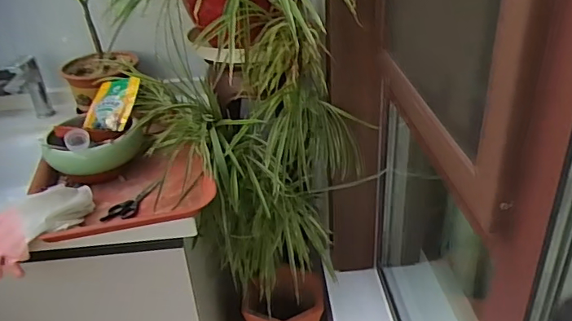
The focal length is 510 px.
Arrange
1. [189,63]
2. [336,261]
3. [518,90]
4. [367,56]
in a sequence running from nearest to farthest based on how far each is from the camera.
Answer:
[518,90] < [367,56] < [189,63] < [336,261]

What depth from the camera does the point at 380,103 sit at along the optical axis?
1096 millimetres

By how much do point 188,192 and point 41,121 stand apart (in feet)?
3.150

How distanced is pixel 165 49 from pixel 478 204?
2.794ft

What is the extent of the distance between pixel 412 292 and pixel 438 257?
9.89 inches

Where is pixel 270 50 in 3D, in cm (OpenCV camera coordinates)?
(-3.0, -22.0, 101.6)

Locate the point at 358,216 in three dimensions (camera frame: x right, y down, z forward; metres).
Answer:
(0.183, 0.140, 1.270)

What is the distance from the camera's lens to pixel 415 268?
1307 millimetres

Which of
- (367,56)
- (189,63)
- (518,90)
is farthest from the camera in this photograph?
(189,63)

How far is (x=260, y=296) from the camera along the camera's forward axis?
50.02 inches

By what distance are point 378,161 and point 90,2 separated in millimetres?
879

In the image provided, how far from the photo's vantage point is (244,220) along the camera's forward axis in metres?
1.169

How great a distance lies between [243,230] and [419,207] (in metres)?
0.426

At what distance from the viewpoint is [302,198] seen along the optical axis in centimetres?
115.4

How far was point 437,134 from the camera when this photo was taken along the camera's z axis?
681 millimetres

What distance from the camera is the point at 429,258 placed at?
139.0cm

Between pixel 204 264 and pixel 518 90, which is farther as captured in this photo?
pixel 204 264

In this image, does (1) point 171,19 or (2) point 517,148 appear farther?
(1) point 171,19

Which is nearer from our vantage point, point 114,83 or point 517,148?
point 517,148

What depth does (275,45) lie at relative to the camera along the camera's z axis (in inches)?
39.95

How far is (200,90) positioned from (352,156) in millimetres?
387

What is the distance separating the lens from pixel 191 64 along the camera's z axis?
1.170m

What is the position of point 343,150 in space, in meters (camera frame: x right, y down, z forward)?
(0.126, -0.022, 1.106)
